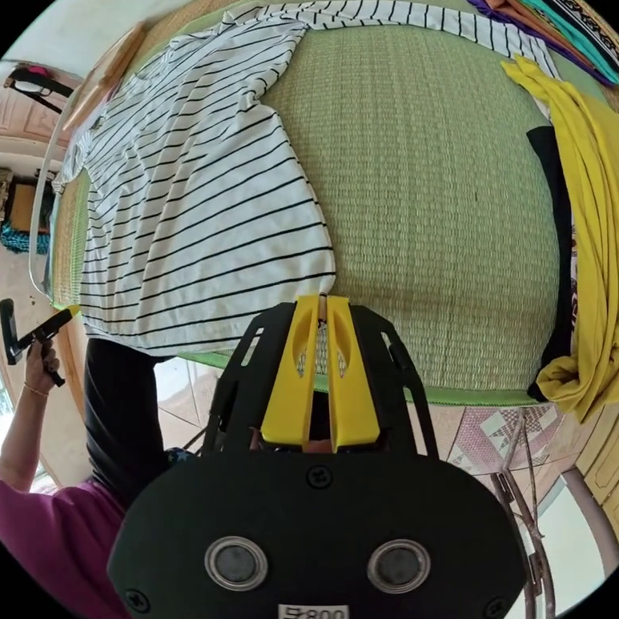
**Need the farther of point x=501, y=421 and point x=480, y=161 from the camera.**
Point x=501, y=421 is the more distant one.

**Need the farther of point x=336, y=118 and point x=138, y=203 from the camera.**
Point x=138, y=203 is the more distant one.

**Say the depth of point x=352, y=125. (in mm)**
It's about 201 millimetres away.

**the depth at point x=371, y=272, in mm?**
Approximately 219 millimetres.

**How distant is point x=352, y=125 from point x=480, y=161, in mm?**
The distance is about 150 millimetres.

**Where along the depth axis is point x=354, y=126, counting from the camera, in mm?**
Close to 201 millimetres.

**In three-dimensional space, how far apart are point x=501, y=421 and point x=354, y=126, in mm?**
About 1199 millimetres, straight-line.

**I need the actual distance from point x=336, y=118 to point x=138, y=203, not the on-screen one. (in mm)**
Best guess: 360 millimetres.

